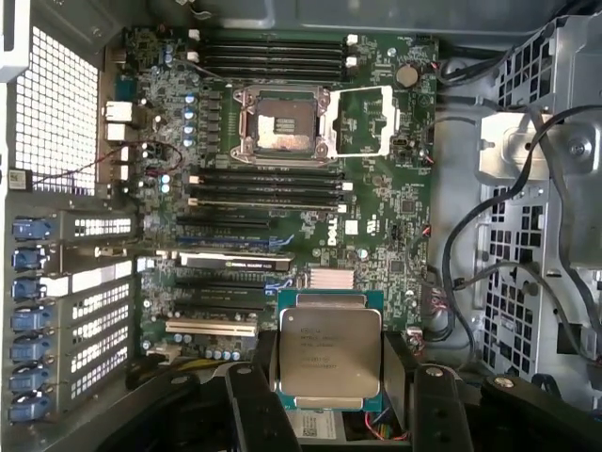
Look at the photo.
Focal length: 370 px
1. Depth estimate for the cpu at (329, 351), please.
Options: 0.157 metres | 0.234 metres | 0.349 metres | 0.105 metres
0.157 metres
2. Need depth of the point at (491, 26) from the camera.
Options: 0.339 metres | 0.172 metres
0.339 metres
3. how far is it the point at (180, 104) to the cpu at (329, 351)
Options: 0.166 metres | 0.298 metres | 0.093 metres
0.298 metres
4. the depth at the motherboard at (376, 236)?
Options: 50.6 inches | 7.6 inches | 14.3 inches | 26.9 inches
14.3 inches
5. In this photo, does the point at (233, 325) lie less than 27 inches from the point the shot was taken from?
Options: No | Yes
Yes
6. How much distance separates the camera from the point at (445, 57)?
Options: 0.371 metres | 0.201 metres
0.371 metres
